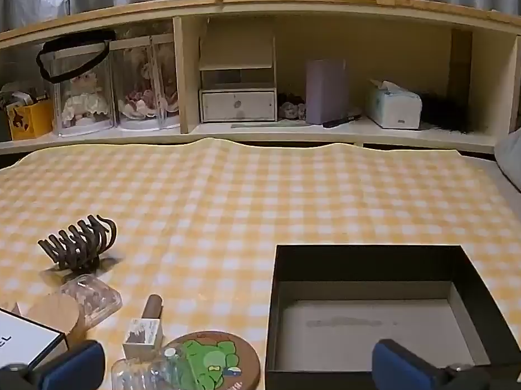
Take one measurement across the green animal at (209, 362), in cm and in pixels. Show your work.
Actual size ≈ 4.2 cm
Endpoints: (192, 369), (236, 354)
Apparent size = √((236 - 192)² + (369 - 354)²) = 46 px
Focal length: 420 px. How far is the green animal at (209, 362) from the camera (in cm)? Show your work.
Distance from the camera = focal length × actual size / apparent size = 420 × 4.2 / 46 = 38.3 cm
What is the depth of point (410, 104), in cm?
81.1
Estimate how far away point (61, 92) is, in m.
0.89
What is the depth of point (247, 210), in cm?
61.6
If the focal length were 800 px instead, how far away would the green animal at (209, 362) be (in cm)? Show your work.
Distance from the camera = focal length × actual size / apparent size = 800 × 4.2 / 46 = 73.0 cm
